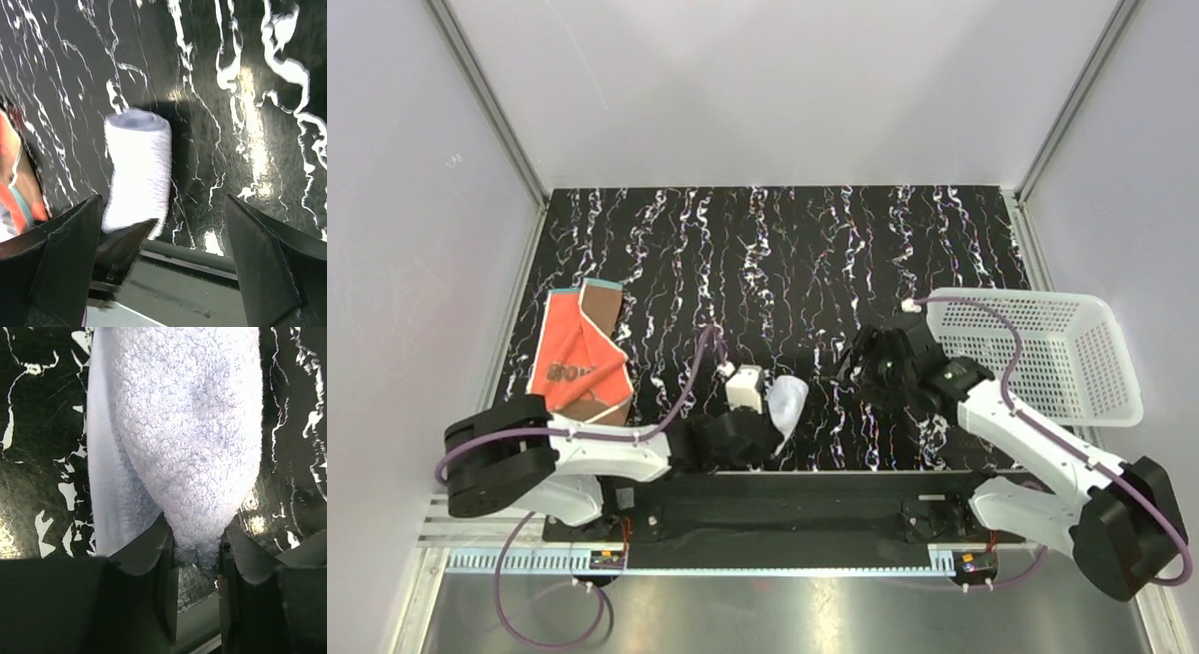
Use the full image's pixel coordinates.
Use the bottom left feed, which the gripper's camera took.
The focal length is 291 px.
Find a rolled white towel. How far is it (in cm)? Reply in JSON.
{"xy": [187, 423], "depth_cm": 11.4}
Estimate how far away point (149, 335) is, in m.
0.114
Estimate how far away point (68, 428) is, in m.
0.140
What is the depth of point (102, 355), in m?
0.129
